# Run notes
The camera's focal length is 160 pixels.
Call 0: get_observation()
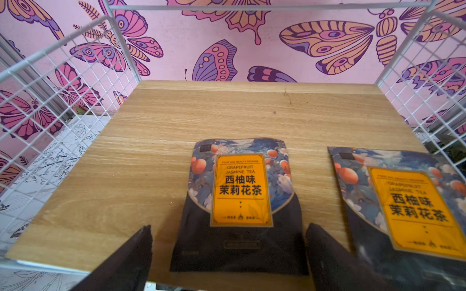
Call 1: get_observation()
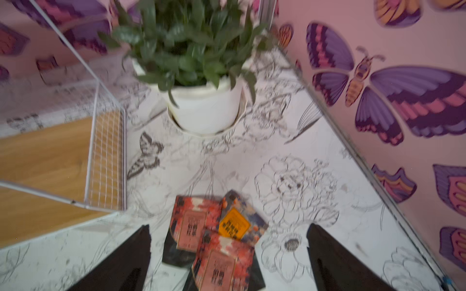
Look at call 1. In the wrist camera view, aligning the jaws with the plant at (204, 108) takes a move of 37 millimetres left and 25 millimetres up.
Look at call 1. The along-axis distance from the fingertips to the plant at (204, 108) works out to 166 millimetres.
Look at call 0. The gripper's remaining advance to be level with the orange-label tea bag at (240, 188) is 24 millimetres.
